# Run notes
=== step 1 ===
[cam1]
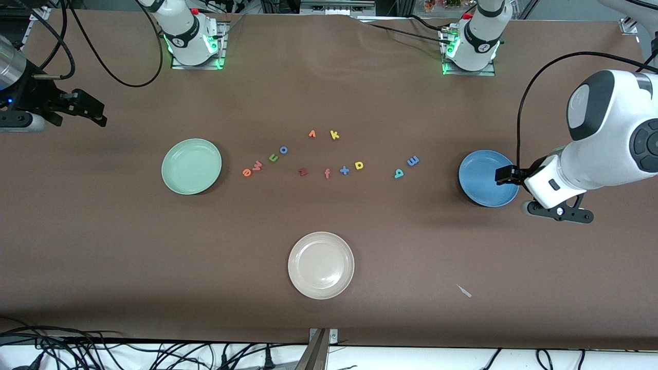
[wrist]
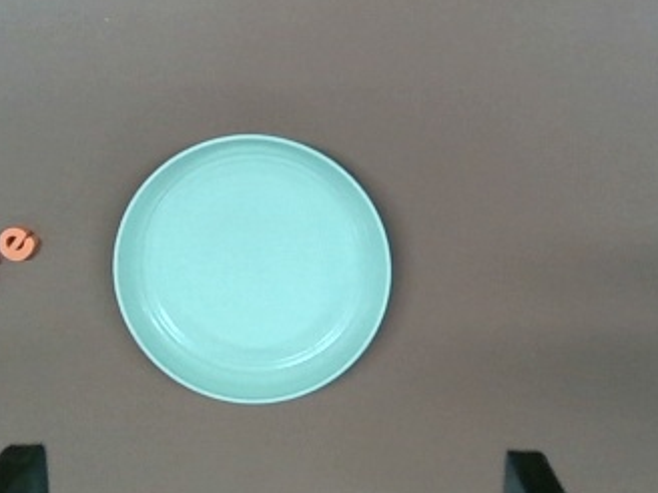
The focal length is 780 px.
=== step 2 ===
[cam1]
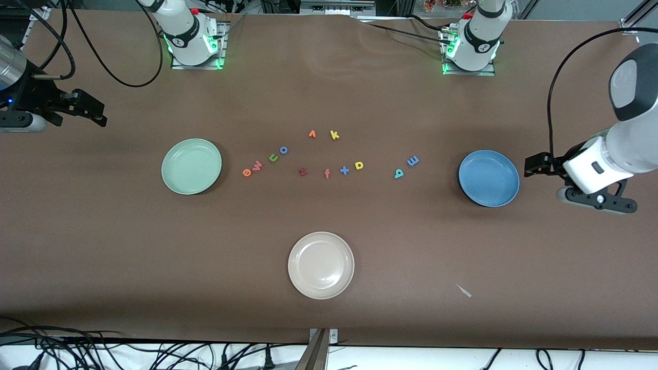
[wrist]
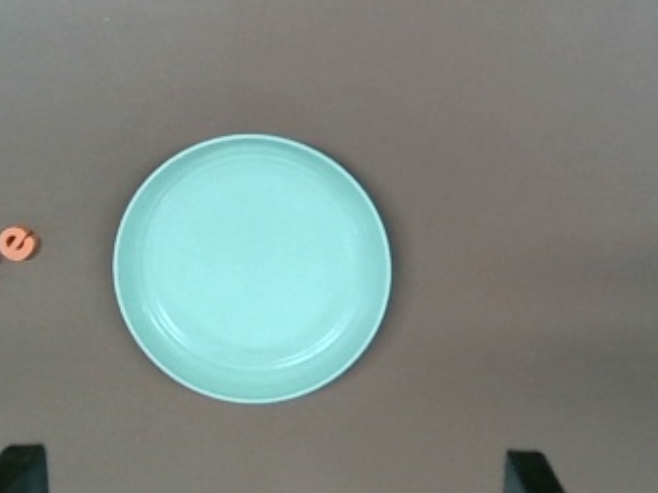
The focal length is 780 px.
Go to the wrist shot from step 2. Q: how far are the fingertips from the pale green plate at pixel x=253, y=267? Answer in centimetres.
41.6 centimeters

